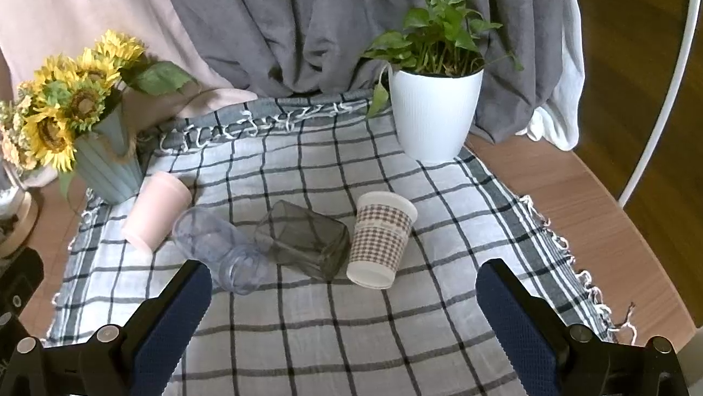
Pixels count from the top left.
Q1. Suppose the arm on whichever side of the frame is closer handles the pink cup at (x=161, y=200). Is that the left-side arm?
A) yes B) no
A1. A

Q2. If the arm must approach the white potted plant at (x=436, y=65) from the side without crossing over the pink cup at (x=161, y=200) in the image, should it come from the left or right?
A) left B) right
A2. B

